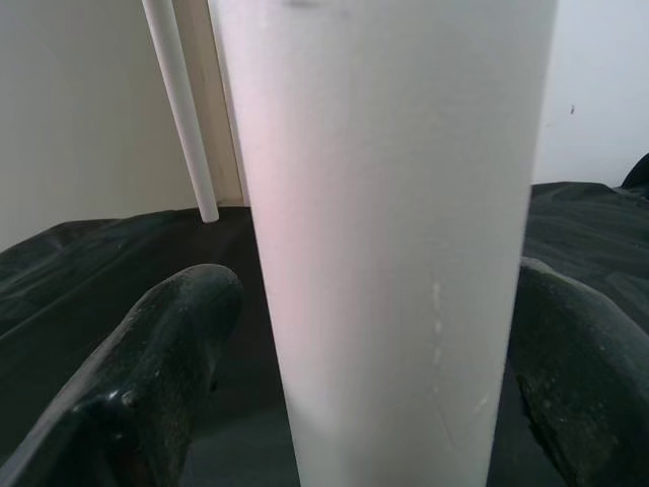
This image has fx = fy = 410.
- Pixel [191, 105] and pixel [313, 424]: which of them is farther from the lens?
= pixel [191, 105]
- Next, the distance between pixel [513, 269] and pixel [313, 424]. Measure in cm. A rough figure will do.
= 5
- how far apart pixel [450, 404] and pixel [580, 308]
Measure in cm. A rough figure will do.
= 3
- Camera-to-pixel [580, 308] range? Measure in cm. A rough figure will do.
= 7
